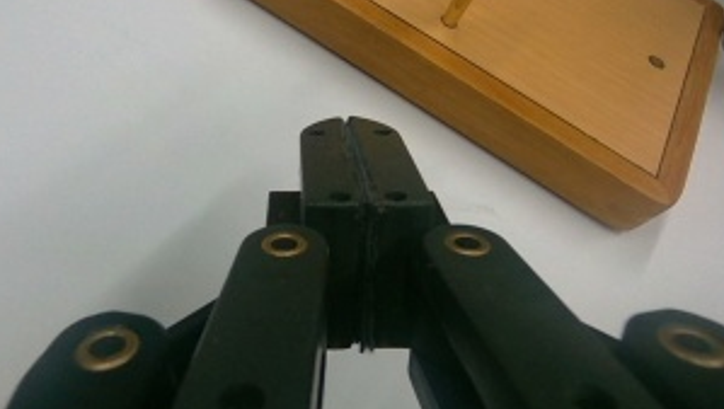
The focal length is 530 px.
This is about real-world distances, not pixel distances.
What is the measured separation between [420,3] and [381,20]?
0.018 metres

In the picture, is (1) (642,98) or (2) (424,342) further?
(1) (642,98)

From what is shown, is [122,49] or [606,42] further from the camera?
[606,42]

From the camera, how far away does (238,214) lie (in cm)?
15.0

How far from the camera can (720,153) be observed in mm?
222

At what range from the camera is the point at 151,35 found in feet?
0.554

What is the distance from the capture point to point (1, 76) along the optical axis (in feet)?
0.482

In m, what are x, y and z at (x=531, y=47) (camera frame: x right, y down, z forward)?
(0.058, -0.055, 0.186)

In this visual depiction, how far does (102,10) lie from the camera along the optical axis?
16.8 centimetres

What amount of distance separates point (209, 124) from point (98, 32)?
0.166 feet

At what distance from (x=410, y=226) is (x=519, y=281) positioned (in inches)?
0.77

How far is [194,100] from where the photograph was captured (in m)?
0.163

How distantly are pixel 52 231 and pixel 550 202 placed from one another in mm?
155

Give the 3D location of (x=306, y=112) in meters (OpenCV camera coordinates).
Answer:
(-0.019, -0.031, 0.173)

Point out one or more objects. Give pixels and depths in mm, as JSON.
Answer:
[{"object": "board", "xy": [485, 42], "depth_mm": 181}]

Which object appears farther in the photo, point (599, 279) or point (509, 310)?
point (599, 279)

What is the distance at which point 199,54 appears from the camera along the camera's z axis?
17.1cm

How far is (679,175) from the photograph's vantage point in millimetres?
176
